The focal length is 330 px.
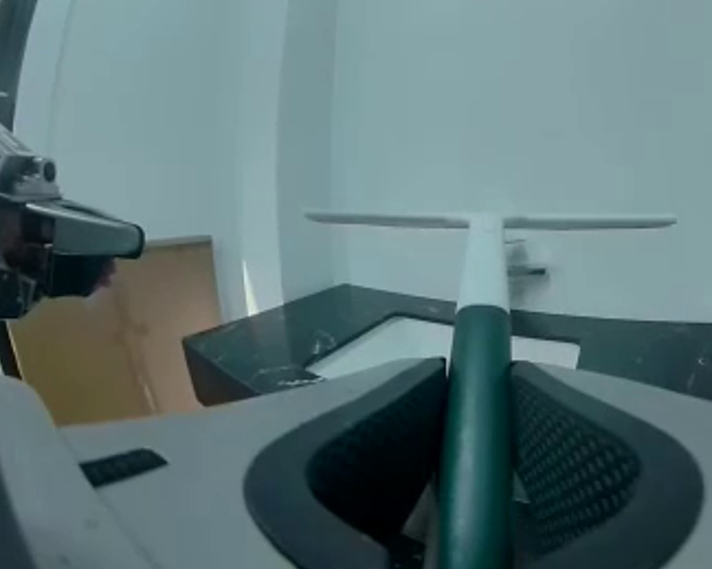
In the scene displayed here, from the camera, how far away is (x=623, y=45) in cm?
37.6

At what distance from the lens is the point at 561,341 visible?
1.873 feet

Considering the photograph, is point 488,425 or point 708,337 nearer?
point 488,425

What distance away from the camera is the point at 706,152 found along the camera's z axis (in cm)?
33.9

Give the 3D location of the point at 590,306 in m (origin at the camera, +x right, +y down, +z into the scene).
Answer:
(0.485, 0.072, 0.602)

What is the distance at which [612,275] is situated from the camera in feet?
1.797

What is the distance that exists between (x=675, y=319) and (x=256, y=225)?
1079mm

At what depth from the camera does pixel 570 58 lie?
45.9cm

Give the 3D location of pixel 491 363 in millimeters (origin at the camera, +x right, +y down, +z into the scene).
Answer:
(44, 29, 110)

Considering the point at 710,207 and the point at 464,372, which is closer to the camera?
the point at 464,372

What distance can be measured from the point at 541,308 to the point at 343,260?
0.594m

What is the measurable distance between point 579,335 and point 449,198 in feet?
1.407

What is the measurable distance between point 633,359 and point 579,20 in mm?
684

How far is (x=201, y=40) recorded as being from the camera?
36.36 inches

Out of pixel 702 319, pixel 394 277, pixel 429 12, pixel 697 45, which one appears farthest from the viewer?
pixel 394 277

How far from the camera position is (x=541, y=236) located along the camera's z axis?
62.9 centimetres

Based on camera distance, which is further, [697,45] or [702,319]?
[702,319]

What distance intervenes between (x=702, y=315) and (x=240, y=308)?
1279 millimetres

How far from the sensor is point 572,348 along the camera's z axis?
0.543 m

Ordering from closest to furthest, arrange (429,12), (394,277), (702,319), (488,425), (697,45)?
(488,425) → (697,45) → (702,319) → (429,12) → (394,277)

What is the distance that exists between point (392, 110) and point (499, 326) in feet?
2.691

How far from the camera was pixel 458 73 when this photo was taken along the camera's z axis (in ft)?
2.102

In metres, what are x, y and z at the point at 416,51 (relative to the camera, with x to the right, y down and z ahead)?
(0.111, -0.572, 0.696)
